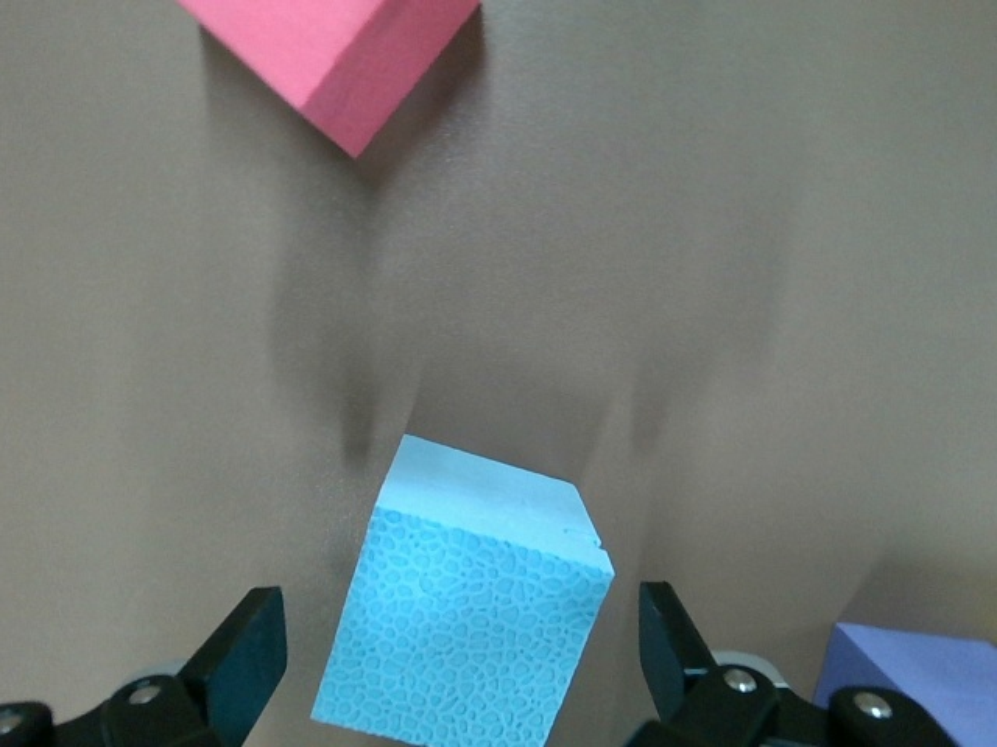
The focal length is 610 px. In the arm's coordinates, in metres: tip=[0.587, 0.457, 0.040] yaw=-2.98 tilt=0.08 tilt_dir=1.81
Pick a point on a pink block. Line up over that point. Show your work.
Pink block: pixel (345, 61)
Going straight down, the gripper lands at: (462, 595)
Offset right in the image ≈ -0.021 m
Offset up in the image ≈ 0.132 m
Image right, in the arm's axes = (cos(yaw), sin(yaw)) = (cos(-2.98), sin(-2.98)) = (-0.987, -0.161)
Image up, in the arm's axes = (-sin(yaw), cos(yaw)) = (0.161, -0.987)
Move = offset right * image right + offset up * image up = -0.021 * (-0.987, -0.161) + 0.132 * (0.161, -0.987) = (0.042, -0.127) m
Target = tip + move = (0.587, 0.457) + (0.042, -0.127) = (0.629, 0.330) m
Length of the move = sqrt(0.042^2 + (-0.127)^2) = 0.134 m
Lined up before moving (within 0.02 m)? 0.134 >= 0.02, so no
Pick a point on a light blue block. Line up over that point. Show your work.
Light blue block: pixel (483, 576)
Going straight down, the gripper lands at: (462, 595)
Offset right in the image ≈ 0.007 m
Offset up in the image ≈ 0.018 m
Image right, in the arm's axes = (cos(yaw), sin(yaw)) = (cos(-2.98), sin(-2.98)) = (-0.987, -0.161)
Image up, in the arm's axes = (-sin(yaw), cos(yaw)) = (0.161, -0.987)
Move = offset right * image right + offset up * image up = 0.007 * (-0.987, -0.161) + 0.018 * (0.161, -0.987) = (-0.004, -0.019) m
Target = tip + move = (0.587, 0.457) + (-0.004, -0.019) = (0.583, 0.438) m
Length of the move = sqrt((-0.004)^2 + (-0.019)^2) = 0.019 m
Lined up before moving (within 0.02 m)? 0.019 < 0.02, so yes
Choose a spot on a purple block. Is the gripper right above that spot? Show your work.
Purple block: pixel (946, 673)
Going straight down, the gripper lands at: (462, 595)
Offset right in the image ≈ 0.158 m
Offset up in the image ≈ -0.046 m
Image right, in the arm's axes = (cos(yaw), sin(yaw)) = (cos(-2.98), sin(-2.98)) = (-0.987, -0.161)
Image up, in the arm's axes = (-sin(yaw), cos(yaw)) = (0.161, -0.987)
Move = offset right * image right + offset up * image up = 0.158 * (-0.987, -0.161) + (-0.046) * (0.161, -0.987) = (-0.163, 0.020) m
Target = tip + move = (0.587, 0.457) + (-0.163, 0.020) = (0.424, 0.477) m
Length of the move = sqrt((-0.163)^2 + 0.020^2) = 0.164 m
Lined up (within 0.02 m)? 0.164 >= 0.02, so no
